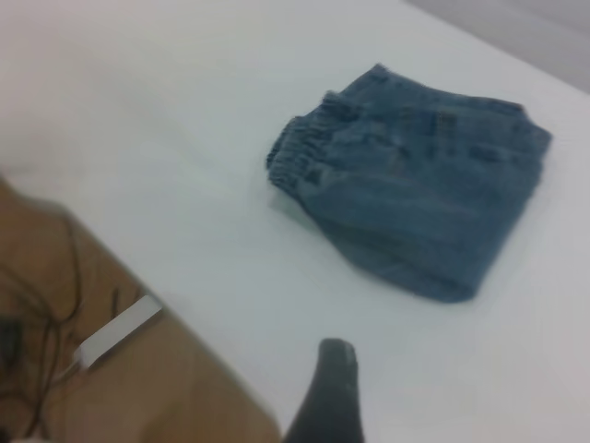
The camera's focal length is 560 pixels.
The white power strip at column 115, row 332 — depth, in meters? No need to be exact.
It's 0.53 meters away.
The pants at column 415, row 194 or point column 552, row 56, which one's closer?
The closer one is the pants at column 415, row 194.
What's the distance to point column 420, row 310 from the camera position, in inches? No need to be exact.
21 inches, roughly.
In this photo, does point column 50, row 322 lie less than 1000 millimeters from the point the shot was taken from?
Yes.
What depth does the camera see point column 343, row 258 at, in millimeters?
It's roughly 572 millimeters from the lens.
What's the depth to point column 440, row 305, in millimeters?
I'd estimate 541 millimeters.
